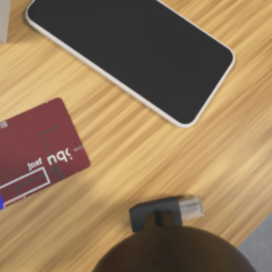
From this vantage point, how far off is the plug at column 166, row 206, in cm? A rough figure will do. 15 cm from the camera.
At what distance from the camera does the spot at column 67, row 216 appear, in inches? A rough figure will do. Somewhere near 6 in.
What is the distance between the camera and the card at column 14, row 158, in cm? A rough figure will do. About 15 cm.
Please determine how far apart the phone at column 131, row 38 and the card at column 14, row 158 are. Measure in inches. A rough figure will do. approx 5 in
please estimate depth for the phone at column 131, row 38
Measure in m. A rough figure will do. Roughly 0.15 m.
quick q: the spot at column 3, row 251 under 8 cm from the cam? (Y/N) N
